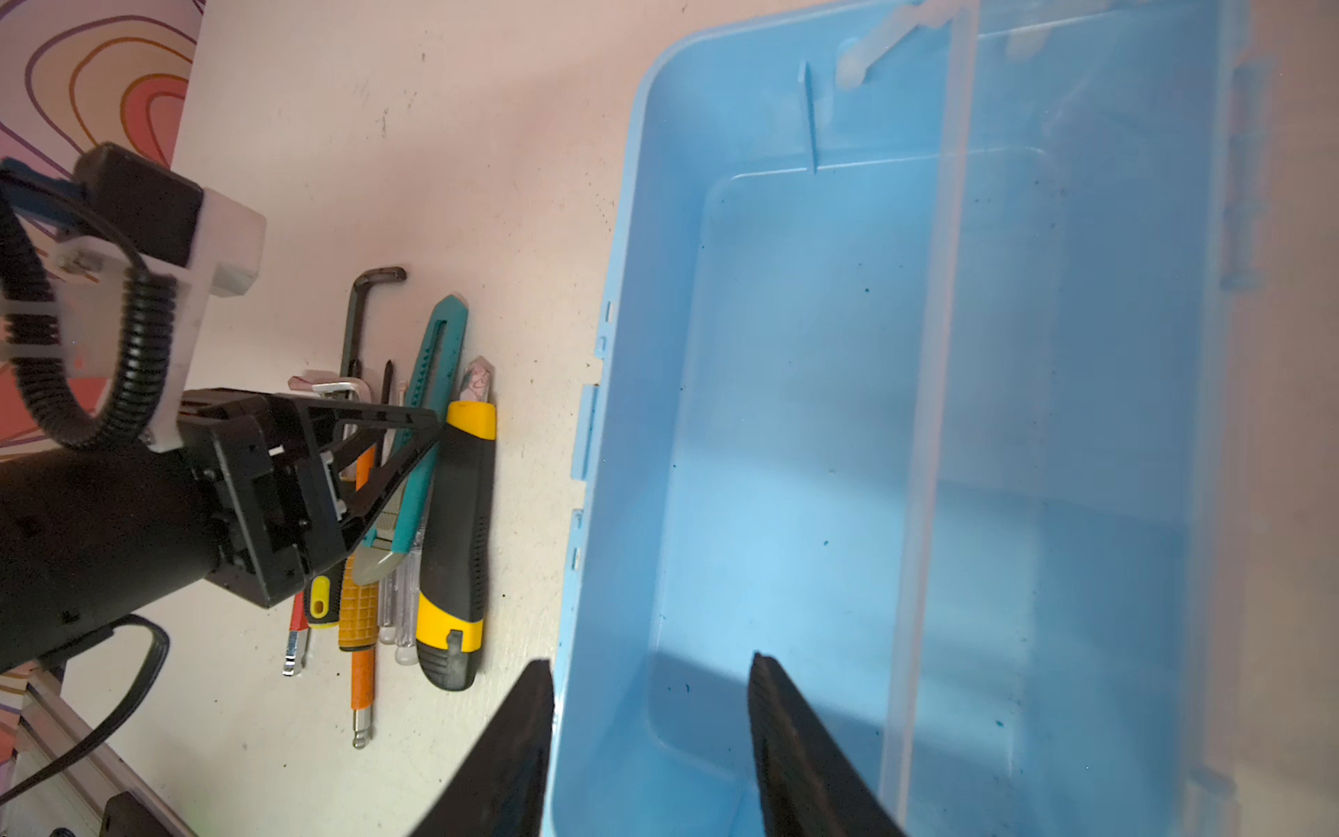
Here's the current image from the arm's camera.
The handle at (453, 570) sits 10 inches from the camera.
